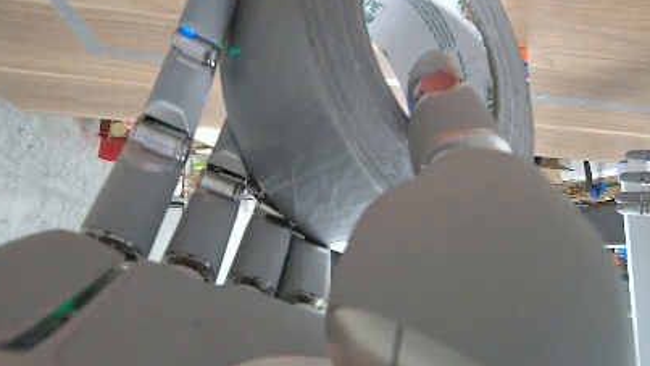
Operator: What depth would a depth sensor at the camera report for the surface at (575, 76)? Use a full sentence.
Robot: The distance between the lens and the surface at (575, 76) is 51.4 cm.
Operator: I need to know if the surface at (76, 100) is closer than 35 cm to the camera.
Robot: no
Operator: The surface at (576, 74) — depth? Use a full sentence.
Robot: The camera is separated from the surface at (576, 74) by 51.0 cm.
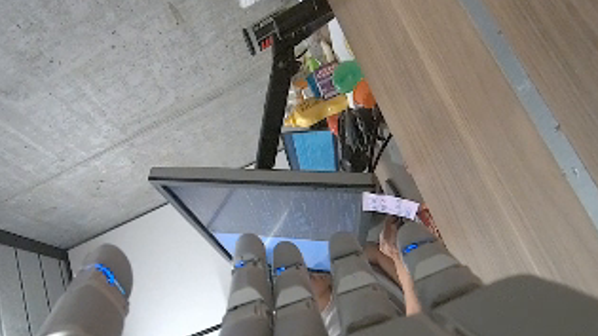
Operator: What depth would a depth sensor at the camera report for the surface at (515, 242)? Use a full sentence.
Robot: The distance between the lens and the surface at (515, 242) is 38.1 cm.
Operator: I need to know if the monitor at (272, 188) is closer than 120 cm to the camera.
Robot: yes
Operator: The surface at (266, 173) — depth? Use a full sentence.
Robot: The camera is separated from the surface at (266, 173) by 67.3 cm.
